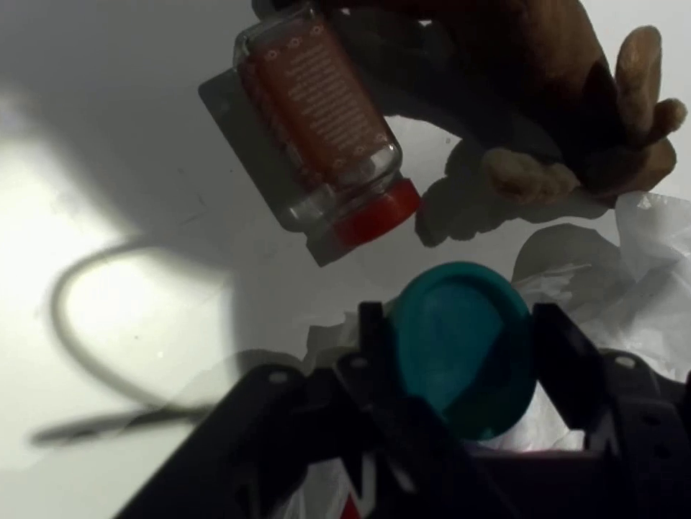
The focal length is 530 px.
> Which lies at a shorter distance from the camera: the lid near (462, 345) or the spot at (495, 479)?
The spot at (495, 479)
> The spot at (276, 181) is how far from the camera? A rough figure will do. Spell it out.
Two hundred seventy-eight millimetres
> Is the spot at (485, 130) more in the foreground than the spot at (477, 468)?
No
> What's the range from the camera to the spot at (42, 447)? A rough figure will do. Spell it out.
Two hundred fifty-three millimetres
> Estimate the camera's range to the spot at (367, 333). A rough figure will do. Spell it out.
One hundred forty-one millimetres
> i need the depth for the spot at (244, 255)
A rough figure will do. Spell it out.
Two hundred seventy-five millimetres
